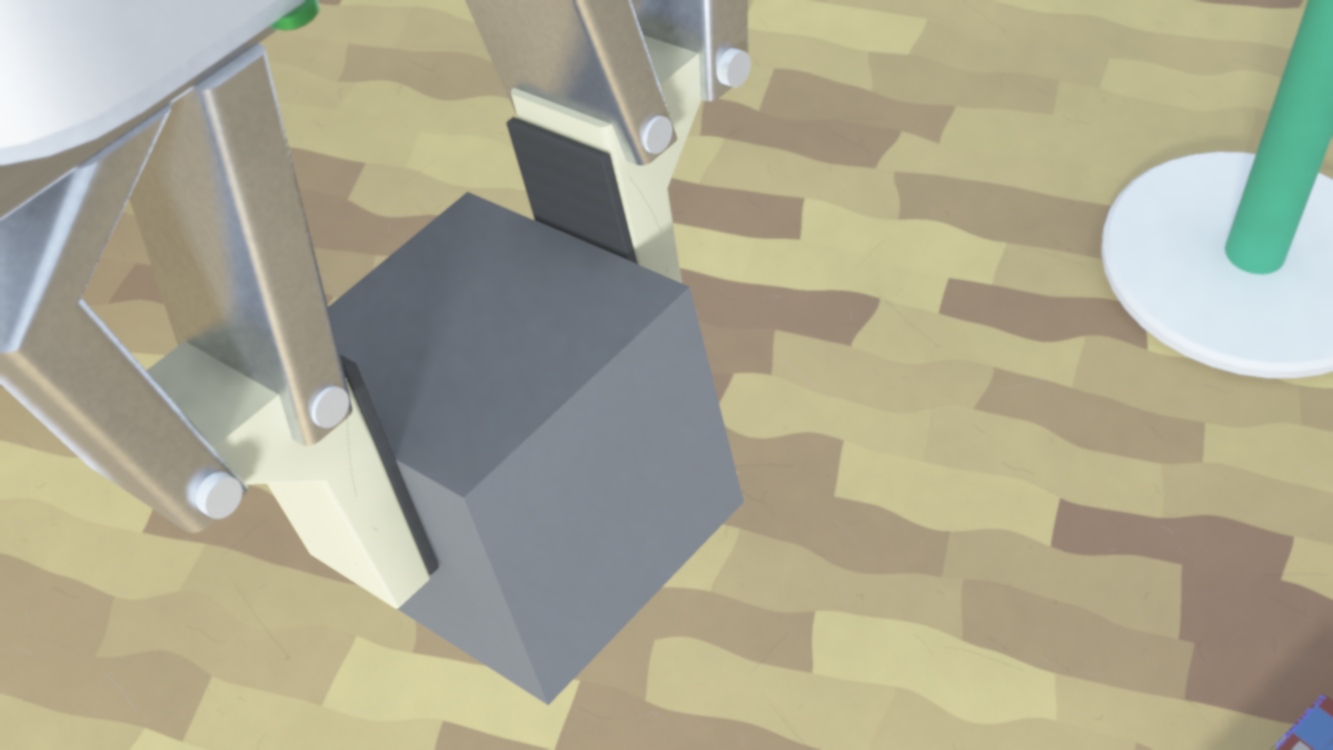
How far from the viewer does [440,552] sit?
0.722 feet

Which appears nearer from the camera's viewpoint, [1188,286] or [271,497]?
[271,497]

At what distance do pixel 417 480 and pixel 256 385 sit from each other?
0.078 feet

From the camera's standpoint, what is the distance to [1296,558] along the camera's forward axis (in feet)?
2.061

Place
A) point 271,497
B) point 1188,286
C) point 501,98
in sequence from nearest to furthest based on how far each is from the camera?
point 271,497
point 1188,286
point 501,98

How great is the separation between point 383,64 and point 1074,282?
0.304 meters

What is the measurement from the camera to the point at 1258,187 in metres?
0.672

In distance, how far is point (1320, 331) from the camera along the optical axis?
0.682m

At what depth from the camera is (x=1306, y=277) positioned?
2.293ft

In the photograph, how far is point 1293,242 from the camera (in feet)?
2.331

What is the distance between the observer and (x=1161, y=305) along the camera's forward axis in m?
0.690

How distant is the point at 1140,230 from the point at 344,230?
0.310m

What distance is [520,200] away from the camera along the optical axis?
0.737 metres

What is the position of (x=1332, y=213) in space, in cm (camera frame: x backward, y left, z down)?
(-72.0, -26.0, -6.3)

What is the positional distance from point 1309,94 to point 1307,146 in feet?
0.077

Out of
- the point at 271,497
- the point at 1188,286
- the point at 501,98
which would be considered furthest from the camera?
the point at 501,98

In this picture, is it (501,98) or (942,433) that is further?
(501,98)

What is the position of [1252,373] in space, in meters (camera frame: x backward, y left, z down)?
(-0.675, -0.214, -0.001)

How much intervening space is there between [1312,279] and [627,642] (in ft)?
0.982

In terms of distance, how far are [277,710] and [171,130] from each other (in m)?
0.442

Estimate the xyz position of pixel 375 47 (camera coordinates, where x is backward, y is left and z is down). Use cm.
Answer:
(-79.5, 12.5, -14.1)

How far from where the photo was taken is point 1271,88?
778 millimetres
